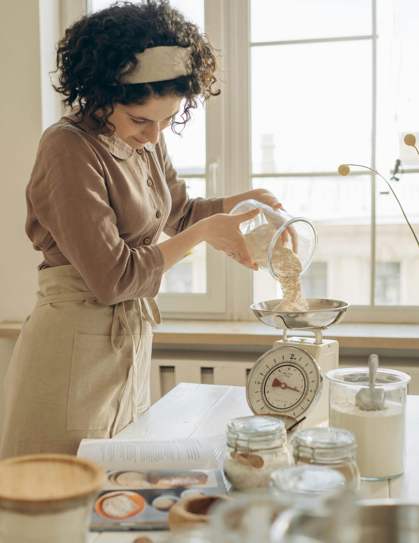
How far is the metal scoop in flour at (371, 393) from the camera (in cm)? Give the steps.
Edge pixels: (370, 355), (370, 410)
Actual size ~ 9.4 cm
Apparent size = 410 - 355 = 55 px
Focal length ~ 520 px
Depth = focal length * actual size / apparent size = 520 * 9.4 / 55 = 88.9 cm
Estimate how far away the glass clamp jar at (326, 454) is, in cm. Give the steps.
Edge pixels: (292, 443), (359, 472)
Actual size ~ 10.3 cm
Apparent size = sqrt((359 - 292)**2 + (472 - 443)**2) = 73 px
Depth = focal length * actual size / apparent size = 520 * 10.3 / 73 = 73.4 cm
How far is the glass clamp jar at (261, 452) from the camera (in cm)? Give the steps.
Edge pixels: (257, 415), (257, 488)
Actual size ~ 10.9 cm
Apparent size = 488 - 415 = 73 px
Depth = focal length * actual size / apparent size = 520 * 10.9 / 73 = 77.6 cm
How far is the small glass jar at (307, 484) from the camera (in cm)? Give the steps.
Edge pixels: (269, 484), (345, 480)
Actual size ~ 9.4 cm
Apparent size = sqrt((345 - 269)**2 + (484 - 480)**2) = 76 px
Depth = focal length * actual size / apparent size = 520 * 9.4 / 76 = 64.3 cm
